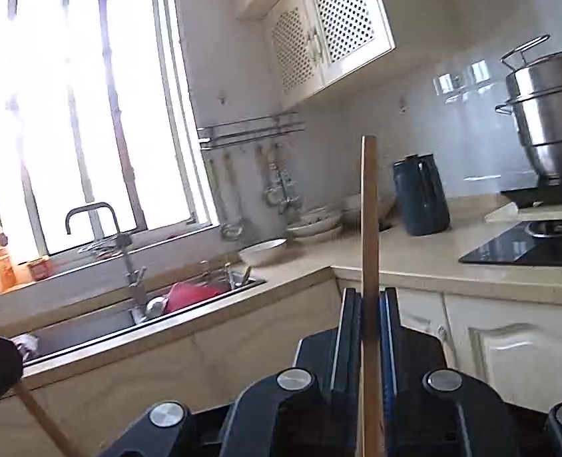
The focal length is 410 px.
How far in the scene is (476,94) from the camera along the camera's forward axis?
118.4 cm

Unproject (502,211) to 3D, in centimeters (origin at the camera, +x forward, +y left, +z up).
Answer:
(77.5, -46.3, 3.1)

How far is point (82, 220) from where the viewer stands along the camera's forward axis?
149.1 centimetres

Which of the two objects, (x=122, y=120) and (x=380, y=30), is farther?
(x=122, y=120)

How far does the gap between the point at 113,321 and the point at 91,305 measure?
0.111 metres

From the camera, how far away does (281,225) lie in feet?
5.619

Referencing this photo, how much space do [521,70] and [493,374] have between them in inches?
24.75

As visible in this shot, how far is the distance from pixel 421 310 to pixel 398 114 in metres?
0.939

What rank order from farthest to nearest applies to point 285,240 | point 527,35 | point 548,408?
1. point 285,240
2. point 527,35
3. point 548,408

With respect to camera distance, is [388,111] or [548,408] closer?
[548,408]

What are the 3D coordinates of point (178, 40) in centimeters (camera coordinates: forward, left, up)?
(153.8, 45.3, 75.0)

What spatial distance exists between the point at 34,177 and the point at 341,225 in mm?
1257

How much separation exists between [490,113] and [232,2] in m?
1.200

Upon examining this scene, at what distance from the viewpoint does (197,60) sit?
5.182 ft

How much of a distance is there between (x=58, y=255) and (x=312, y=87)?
116.2cm

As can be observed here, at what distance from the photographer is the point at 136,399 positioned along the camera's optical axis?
0.917 metres

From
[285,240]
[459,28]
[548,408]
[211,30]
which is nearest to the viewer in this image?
[548,408]

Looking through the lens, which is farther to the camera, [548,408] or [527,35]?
[527,35]

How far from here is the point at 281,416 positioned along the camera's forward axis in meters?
0.073

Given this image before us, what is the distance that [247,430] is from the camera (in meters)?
0.068

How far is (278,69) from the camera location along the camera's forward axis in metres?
1.651

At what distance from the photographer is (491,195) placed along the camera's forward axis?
125.3cm

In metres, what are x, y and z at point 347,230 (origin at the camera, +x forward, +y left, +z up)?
(1.598, -0.259, -0.009)
